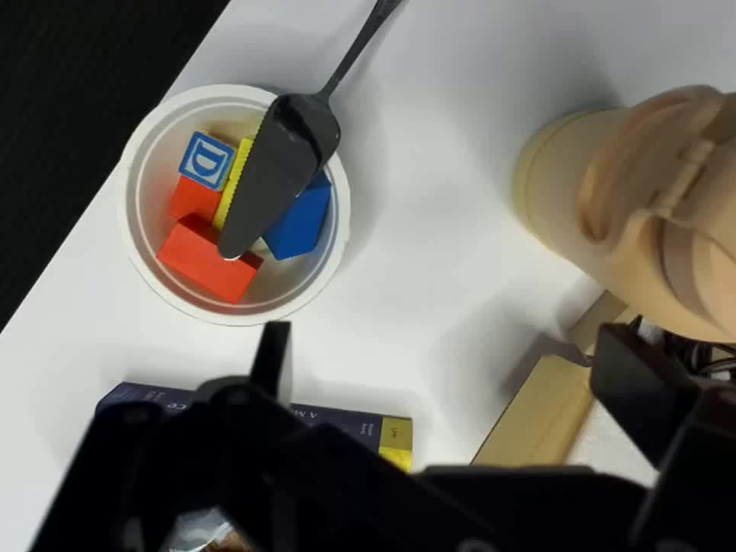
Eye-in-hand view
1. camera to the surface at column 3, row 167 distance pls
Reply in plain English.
Its depth is about 126.4 centimetres.
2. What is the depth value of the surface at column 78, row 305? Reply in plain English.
44.7 centimetres from the camera.
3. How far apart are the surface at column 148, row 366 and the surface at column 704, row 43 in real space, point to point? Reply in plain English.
The distance is about 46.1 centimetres.
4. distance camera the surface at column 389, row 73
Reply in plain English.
It's about 38.9 centimetres away.
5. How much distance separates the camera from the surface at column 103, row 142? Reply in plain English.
Close to 122.0 centimetres.
